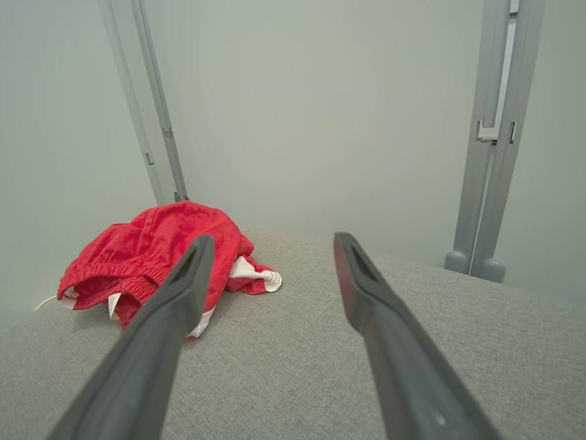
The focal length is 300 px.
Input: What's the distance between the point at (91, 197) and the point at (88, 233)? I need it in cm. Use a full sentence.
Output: The 3D distance between the point at (91, 197) and the point at (88, 233) comes to 10.0 cm.
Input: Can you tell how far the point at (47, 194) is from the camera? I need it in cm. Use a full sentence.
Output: Measured from the camera, the point at (47, 194) is 67.8 cm away.
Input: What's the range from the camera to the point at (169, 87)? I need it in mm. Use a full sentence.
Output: The point at (169, 87) sits 1056 mm from the camera.
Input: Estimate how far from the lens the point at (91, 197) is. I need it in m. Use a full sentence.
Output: In this image, the depth of the point at (91, 197) is roughly 0.757 m.
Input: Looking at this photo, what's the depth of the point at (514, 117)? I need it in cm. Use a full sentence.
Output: In camera coordinates, the point at (514, 117) has a depth of 52.4 cm.
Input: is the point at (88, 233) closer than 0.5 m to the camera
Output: no
